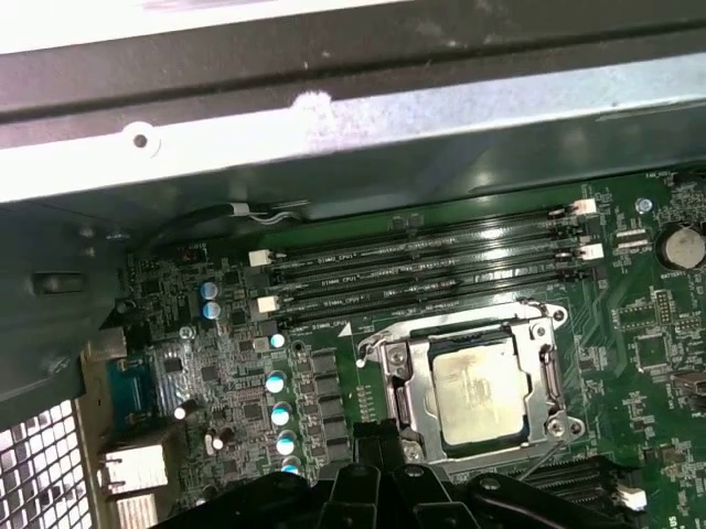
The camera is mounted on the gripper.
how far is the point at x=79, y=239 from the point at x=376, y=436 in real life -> Roughly 11.1 cm.
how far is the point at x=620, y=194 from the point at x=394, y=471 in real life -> Roughly 18.2 cm.
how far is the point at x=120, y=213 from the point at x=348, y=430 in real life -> Roughly 13.6 cm.
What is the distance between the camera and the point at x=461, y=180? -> Roughly 16.6 cm.
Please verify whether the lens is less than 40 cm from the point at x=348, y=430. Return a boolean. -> True
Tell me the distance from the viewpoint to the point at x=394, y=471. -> Roughly 11.2 cm.
